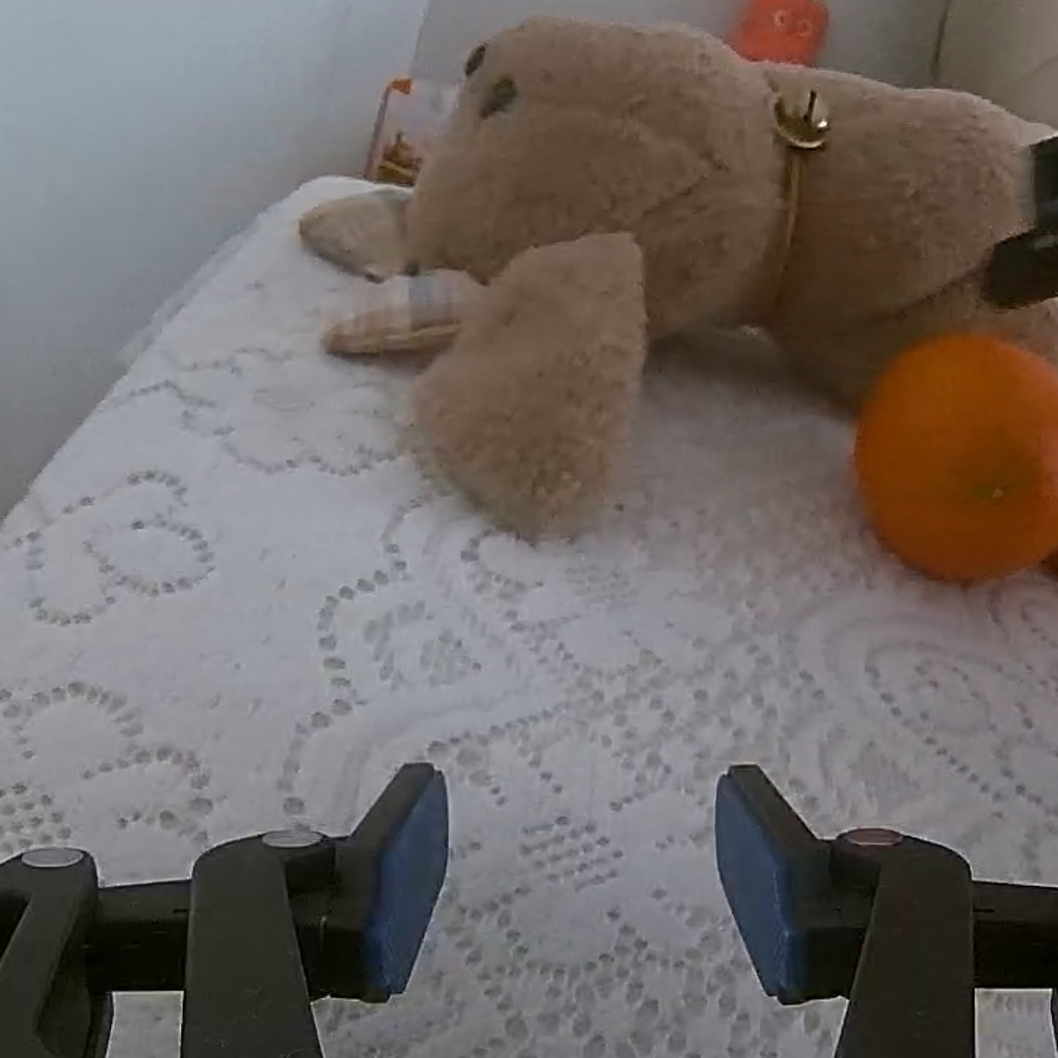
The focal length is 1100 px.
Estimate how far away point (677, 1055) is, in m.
0.156
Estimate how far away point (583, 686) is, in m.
0.221
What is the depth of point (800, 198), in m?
0.310
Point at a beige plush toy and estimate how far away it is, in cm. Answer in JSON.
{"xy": [626, 184], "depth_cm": 28.7}
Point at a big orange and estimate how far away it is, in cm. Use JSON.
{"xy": [975, 442], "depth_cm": 26.7}
